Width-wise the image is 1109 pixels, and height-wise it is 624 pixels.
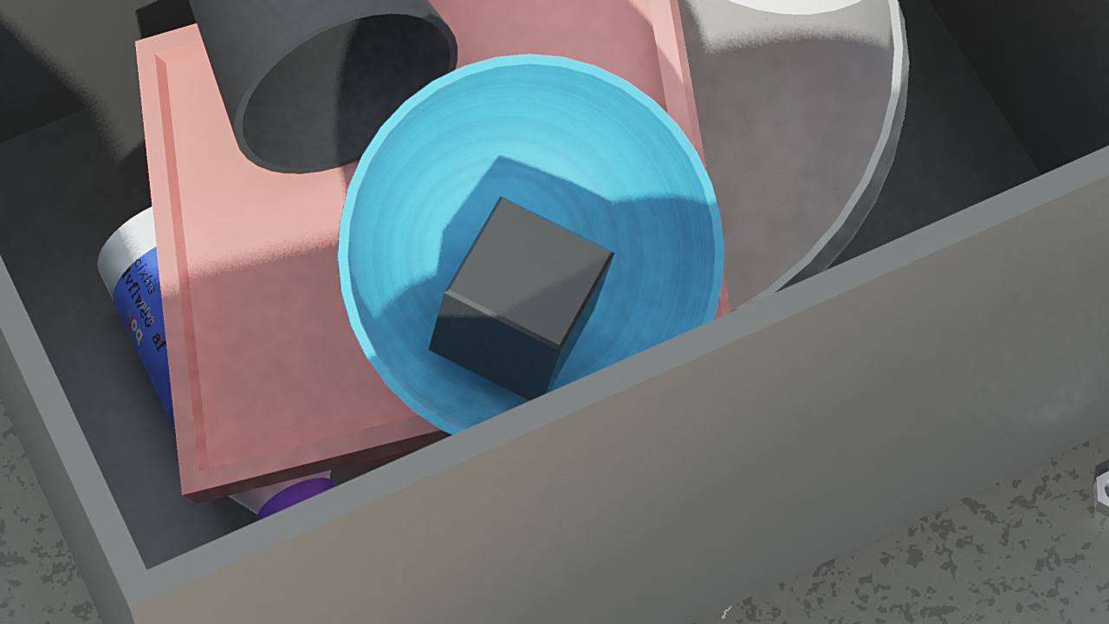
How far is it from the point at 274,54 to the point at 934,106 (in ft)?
0.983

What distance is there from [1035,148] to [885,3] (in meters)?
0.128

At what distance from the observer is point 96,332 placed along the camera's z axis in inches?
47.06

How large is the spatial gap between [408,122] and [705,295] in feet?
0.366

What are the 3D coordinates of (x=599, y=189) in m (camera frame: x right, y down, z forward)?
(0.015, -0.041, 1.073)

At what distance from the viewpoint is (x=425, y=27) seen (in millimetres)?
1110

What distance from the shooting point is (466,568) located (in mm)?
1003

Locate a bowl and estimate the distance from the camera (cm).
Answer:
(549, 167), 107.2 cm

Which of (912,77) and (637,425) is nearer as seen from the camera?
(637,425)

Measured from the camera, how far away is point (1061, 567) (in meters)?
1.157

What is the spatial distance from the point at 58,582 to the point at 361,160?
0.767 ft

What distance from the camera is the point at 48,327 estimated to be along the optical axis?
1196 millimetres

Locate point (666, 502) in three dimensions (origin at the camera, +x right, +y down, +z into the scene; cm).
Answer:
(3.6, 6.1, 103.5)

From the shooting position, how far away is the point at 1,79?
119.7cm

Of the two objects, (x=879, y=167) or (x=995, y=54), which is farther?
(x=995, y=54)

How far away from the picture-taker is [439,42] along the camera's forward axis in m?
1.105

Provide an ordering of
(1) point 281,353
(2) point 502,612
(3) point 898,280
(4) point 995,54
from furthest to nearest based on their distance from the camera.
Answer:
(4) point 995,54 → (1) point 281,353 → (2) point 502,612 → (3) point 898,280

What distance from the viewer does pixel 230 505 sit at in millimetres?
1163
